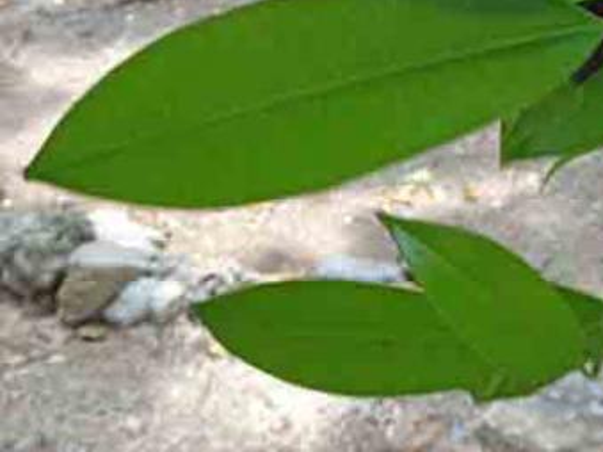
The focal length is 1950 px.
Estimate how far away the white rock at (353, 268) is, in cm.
250.0
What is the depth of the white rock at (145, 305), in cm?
249.6
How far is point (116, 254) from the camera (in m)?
2.521
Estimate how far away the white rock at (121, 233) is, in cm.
264.1
